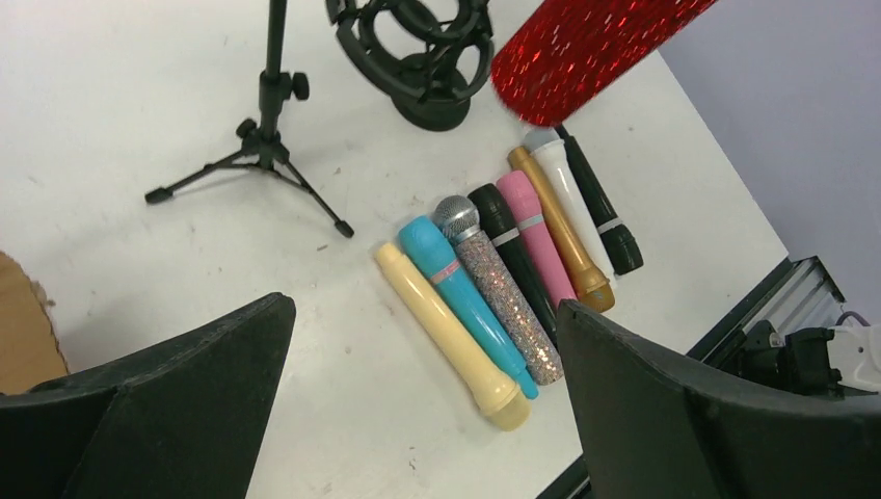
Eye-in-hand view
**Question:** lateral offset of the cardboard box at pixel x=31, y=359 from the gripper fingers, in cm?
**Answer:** left by 21.2 cm

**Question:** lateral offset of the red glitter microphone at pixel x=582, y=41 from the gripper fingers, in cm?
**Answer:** right by 5.2 cm

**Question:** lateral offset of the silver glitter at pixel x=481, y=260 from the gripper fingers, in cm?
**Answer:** right by 5.1 cm

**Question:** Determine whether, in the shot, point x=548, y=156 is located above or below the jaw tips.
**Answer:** above

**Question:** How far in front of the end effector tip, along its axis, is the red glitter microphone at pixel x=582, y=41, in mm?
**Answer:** about 67 mm

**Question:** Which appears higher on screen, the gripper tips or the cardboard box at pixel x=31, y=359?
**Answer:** the gripper tips

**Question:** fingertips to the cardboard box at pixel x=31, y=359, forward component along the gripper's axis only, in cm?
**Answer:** about 2.3 cm

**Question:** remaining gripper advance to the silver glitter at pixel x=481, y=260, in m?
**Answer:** about 0.231 m

